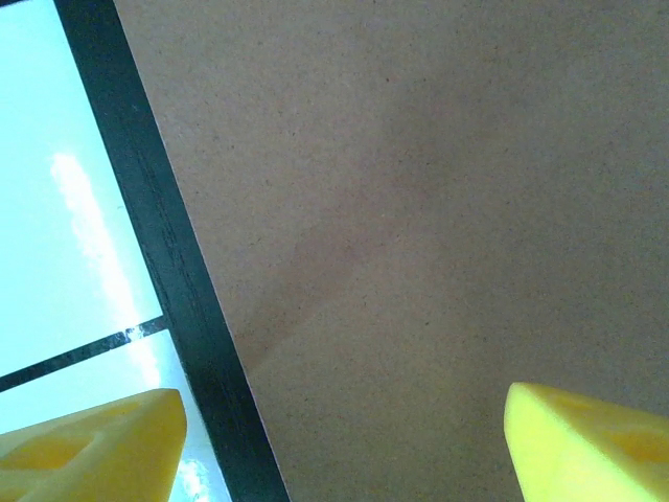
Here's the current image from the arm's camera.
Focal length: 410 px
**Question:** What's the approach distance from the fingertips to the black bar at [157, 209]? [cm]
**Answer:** Close to 4.0 cm.

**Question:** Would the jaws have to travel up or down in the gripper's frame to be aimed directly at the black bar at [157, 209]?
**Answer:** Go up.

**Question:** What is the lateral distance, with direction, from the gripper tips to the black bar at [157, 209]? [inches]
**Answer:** Close to 2.0 in to the left.

